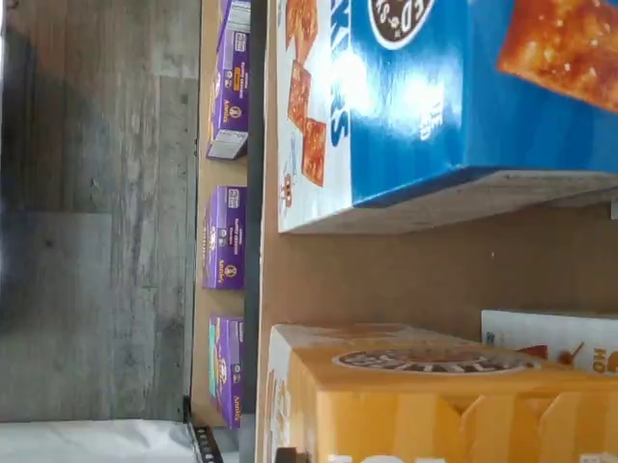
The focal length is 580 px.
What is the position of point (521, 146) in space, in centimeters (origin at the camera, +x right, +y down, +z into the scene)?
(4.5, -2.1, 12.8)

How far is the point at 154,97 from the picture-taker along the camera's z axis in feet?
3.368

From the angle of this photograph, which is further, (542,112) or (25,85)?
(25,85)

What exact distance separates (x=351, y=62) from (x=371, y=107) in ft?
0.095

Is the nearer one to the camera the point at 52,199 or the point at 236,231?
the point at 236,231

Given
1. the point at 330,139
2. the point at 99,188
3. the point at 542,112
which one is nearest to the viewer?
the point at 542,112

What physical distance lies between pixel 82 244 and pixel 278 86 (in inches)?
29.69

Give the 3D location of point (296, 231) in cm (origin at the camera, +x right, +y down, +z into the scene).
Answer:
(-1.1, -0.6, 32.1)

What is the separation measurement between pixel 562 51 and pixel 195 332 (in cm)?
88.9

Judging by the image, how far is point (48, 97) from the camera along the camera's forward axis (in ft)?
3.216

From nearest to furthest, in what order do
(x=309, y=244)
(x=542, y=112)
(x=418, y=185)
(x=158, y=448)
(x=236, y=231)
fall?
(x=542, y=112) → (x=418, y=185) → (x=309, y=244) → (x=236, y=231) → (x=158, y=448)

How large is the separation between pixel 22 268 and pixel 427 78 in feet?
3.121

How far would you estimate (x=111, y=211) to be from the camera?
0.994 meters

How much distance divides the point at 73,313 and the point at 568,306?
2.692 feet

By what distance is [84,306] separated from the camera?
38.27 inches

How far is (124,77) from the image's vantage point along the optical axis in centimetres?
101.6

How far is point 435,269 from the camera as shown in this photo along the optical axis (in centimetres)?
35.3

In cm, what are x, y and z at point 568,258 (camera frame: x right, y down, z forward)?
(16.1, 1.0, 37.7)

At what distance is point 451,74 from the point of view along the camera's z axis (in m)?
0.137

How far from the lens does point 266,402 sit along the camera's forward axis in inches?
12.31

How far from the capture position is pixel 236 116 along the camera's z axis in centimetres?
78.7

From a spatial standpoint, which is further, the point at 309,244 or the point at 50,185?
the point at 50,185

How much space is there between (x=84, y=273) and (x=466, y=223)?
0.782 meters
